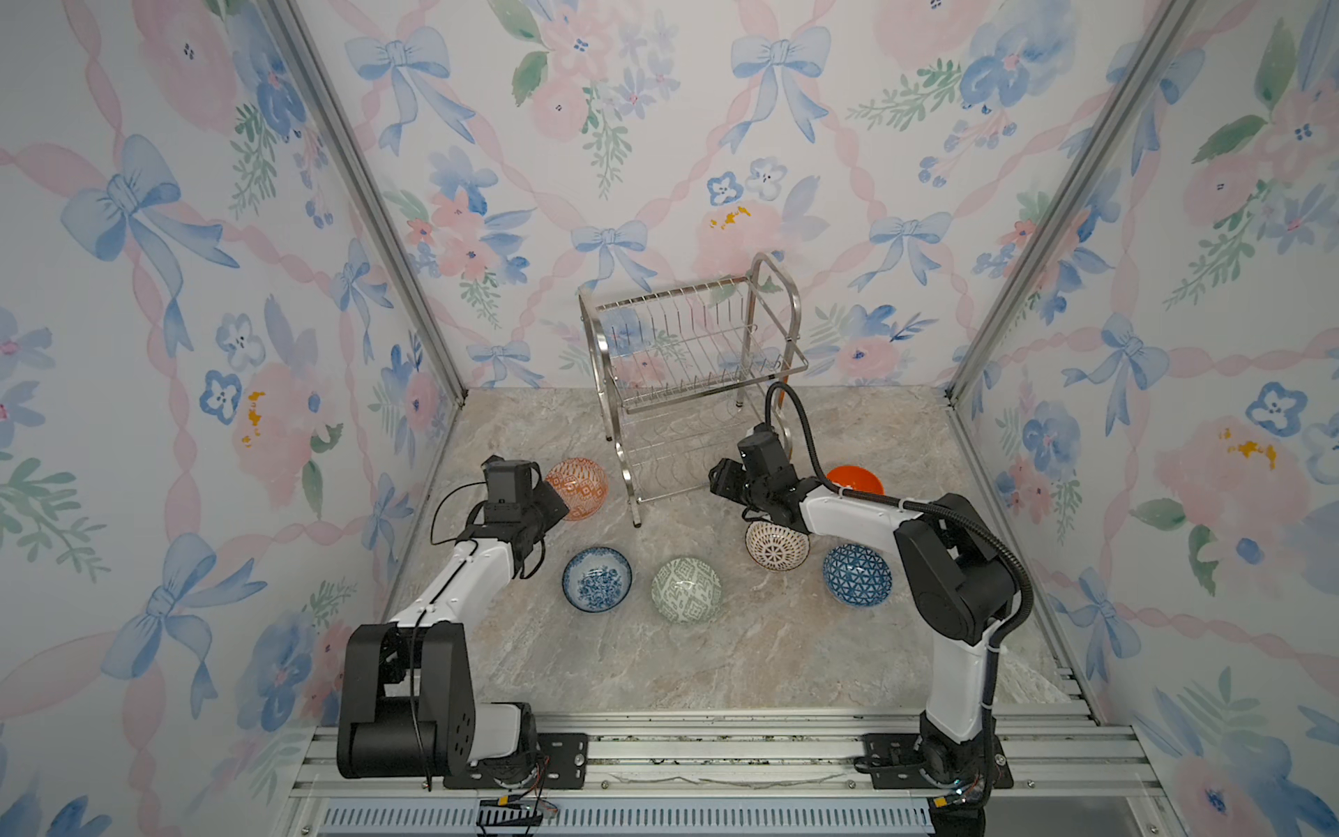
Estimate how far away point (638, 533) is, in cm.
99.6
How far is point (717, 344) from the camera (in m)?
1.152
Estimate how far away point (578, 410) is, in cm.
119.7
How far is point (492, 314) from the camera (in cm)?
110.3
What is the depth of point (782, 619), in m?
0.892
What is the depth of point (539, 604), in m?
0.910
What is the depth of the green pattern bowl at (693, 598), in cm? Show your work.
True size ≈ 11.1 cm
Endpoints: (693, 564), (693, 631)
Size in the image = 631 - 564 = 67 px
Focal length ≈ 520 px
Distance = focal length · true size / size in the image = 520 · 11.1 / 67 = 86.1 cm
